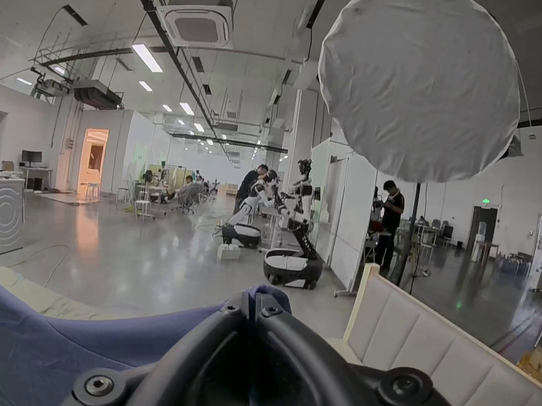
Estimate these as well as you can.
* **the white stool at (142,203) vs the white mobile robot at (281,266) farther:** the white stool
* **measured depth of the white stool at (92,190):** 538.1 cm
